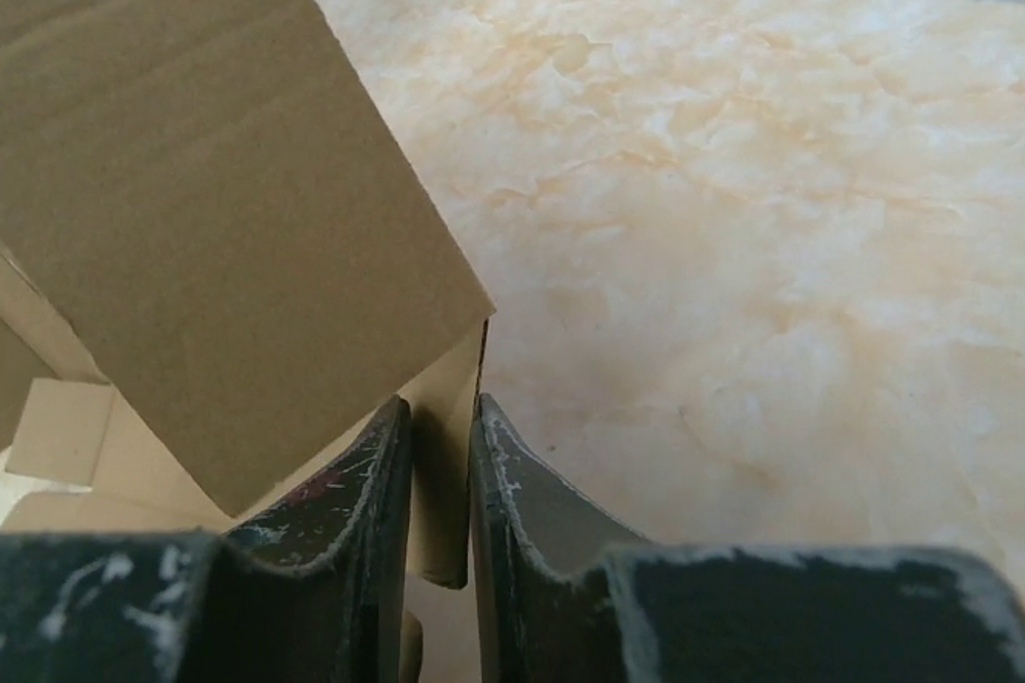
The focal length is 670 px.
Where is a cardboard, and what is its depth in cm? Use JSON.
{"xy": [103, 91], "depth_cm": 10.3}
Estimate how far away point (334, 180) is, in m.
0.120
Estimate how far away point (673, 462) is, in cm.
21.2
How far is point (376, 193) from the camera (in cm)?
12.4
